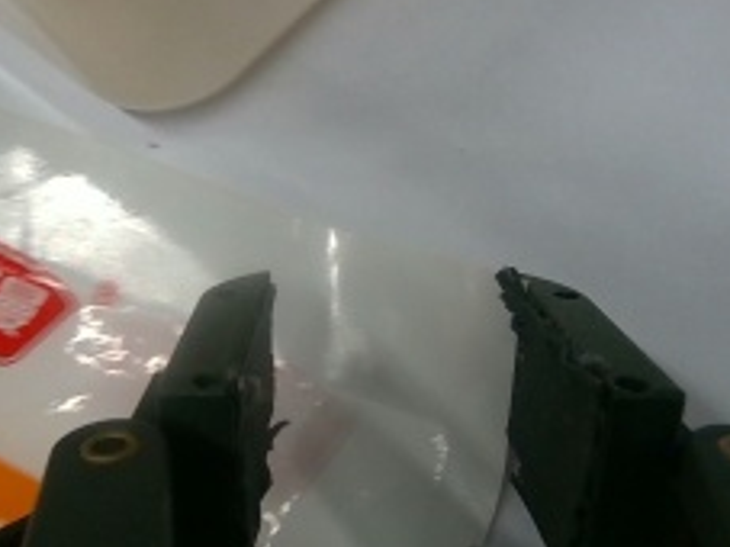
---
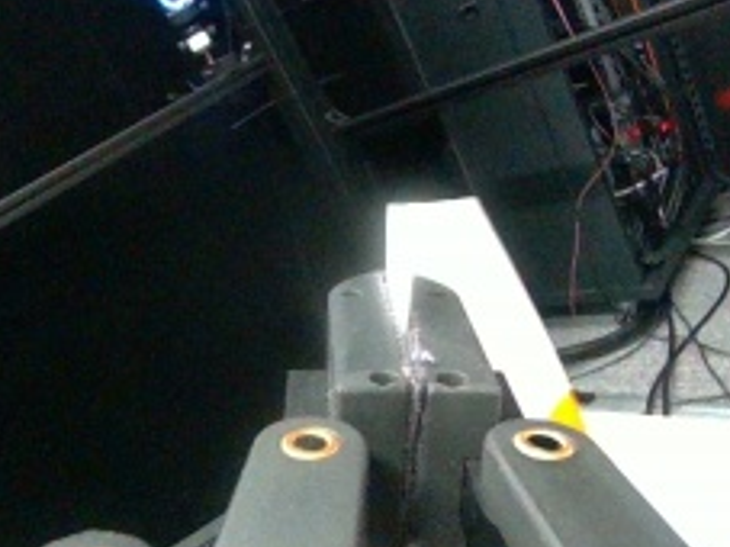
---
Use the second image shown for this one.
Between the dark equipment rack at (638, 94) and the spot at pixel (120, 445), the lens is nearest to the spot at pixel (120, 445).
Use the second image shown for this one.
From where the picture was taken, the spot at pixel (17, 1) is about 121.6 cm away.
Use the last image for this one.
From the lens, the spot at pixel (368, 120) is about 151.8 cm away.
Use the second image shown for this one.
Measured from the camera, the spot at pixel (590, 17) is 175.7 cm away.
